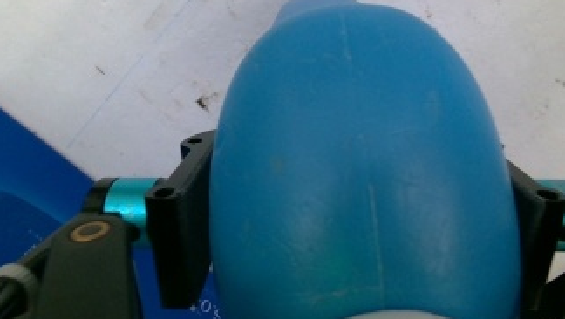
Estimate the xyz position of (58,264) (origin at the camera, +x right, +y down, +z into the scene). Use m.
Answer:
(-0.037, 0.017, 0.064)

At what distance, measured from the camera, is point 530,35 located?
0.641 ft

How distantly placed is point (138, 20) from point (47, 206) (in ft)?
0.356

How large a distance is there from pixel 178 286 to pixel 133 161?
168 millimetres

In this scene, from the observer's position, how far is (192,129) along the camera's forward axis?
22.5 centimetres

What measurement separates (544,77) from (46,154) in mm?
290

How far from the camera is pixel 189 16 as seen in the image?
0.653ft

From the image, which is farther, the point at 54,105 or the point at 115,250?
the point at 54,105

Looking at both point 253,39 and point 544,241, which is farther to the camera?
point 253,39

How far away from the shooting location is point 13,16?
203 mm

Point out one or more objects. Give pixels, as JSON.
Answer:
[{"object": "blue bottle", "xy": [365, 192]}]

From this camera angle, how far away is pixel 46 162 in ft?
0.724

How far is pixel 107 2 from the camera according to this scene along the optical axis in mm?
198

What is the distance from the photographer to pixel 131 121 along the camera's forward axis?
0.224 m

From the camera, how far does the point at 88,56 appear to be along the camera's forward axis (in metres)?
0.210

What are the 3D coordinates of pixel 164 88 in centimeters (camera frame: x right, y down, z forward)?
(-6.6, -4.1, 21.5)

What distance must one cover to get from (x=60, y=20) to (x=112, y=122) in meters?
0.060

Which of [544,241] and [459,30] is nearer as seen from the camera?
[544,241]
